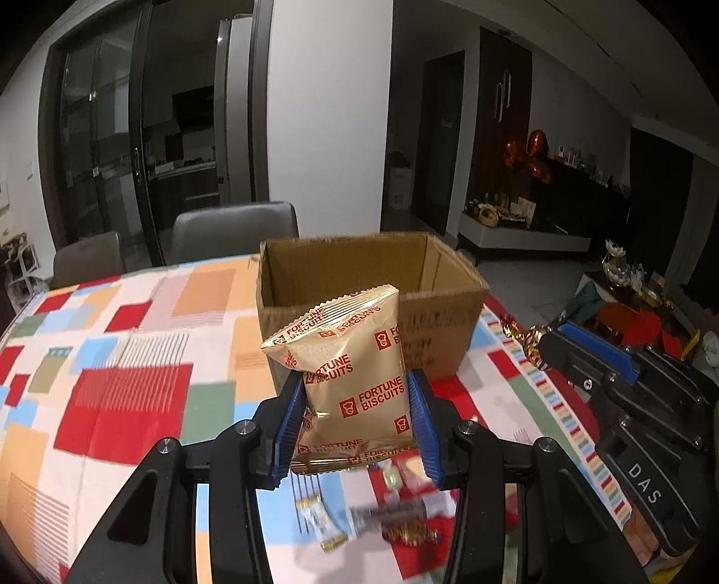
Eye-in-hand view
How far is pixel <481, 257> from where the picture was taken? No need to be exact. 233 cm
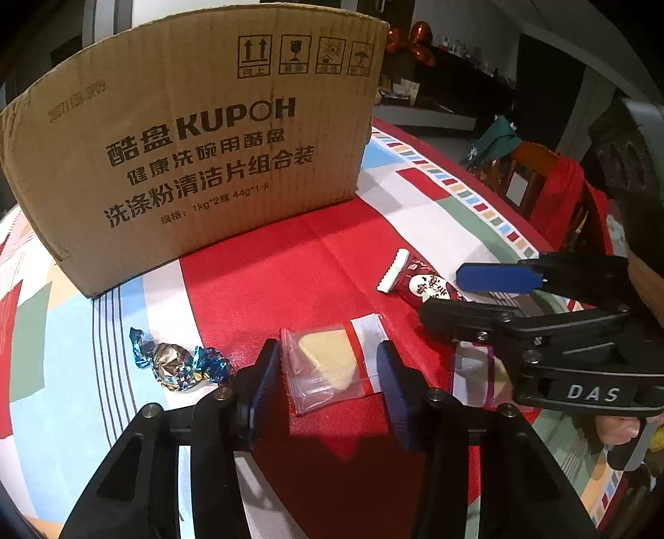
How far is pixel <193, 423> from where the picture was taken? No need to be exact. 6 cm
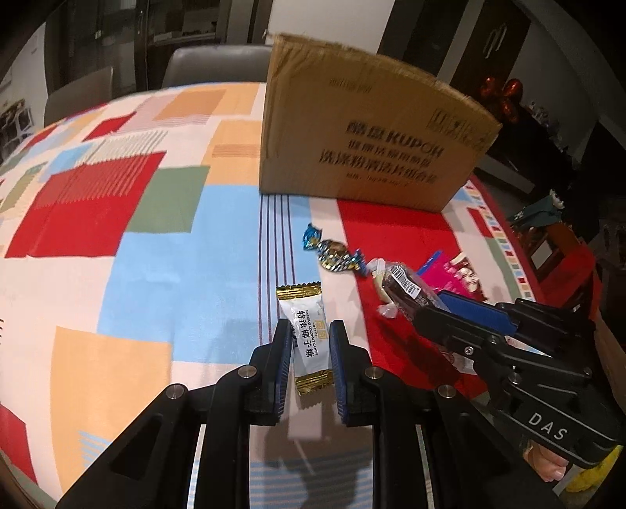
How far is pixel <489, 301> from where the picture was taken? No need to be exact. 22 cm
